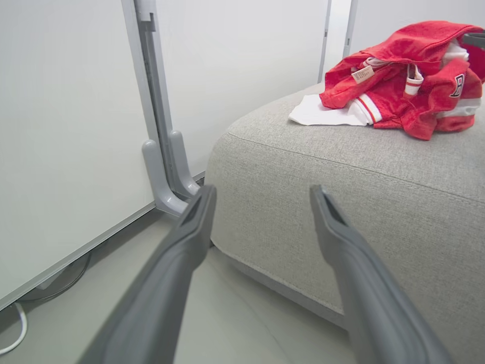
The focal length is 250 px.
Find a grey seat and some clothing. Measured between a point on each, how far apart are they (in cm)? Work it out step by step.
Grey seat: at (401, 201), depth ≈ 26.8 cm
Clothing: at (401, 86), depth ≈ 32.4 cm
Offset in the image plane ≈ 15.0 cm
Depth offset = 32.4 − 26.8 = 5.6 cm
Straight-line distance = √(offset in the image plane² + depth offset²) = √(15.0² + 5.6²) = 16.0 cm
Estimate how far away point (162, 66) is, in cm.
56.9
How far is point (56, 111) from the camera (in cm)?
40.9
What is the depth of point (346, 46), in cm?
130.2
